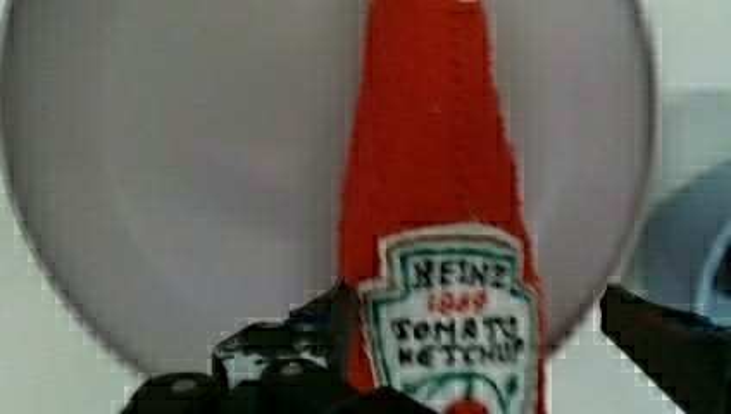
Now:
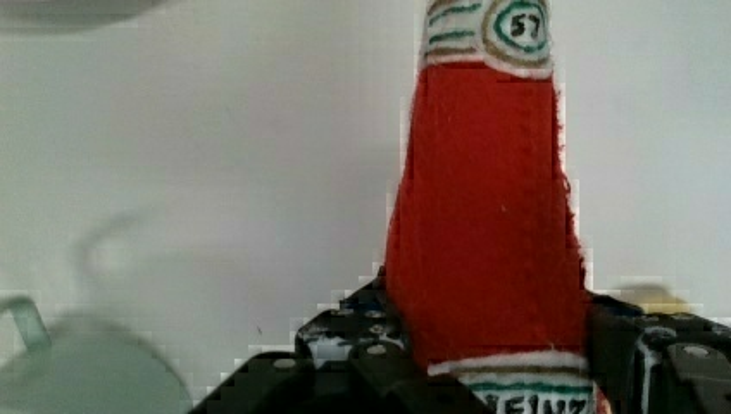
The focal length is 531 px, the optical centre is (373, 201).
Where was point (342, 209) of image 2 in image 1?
out of view
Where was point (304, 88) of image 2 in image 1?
out of view
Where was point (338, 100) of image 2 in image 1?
out of view
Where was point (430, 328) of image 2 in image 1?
moved
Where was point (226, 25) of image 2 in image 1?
out of view
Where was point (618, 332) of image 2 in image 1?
on the gripper
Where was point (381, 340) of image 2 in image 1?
on the gripper
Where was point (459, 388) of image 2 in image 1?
on the gripper
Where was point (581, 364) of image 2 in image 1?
moved
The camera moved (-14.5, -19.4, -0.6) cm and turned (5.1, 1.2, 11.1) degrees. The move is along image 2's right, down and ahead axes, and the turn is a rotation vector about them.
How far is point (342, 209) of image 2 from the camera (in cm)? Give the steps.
Match in image 1: out of view, so can't triangulate
Depth ≈ 25.4 cm
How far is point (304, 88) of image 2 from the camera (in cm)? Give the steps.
Match in image 1: out of view, so can't triangulate
Depth ≈ 25.9 cm
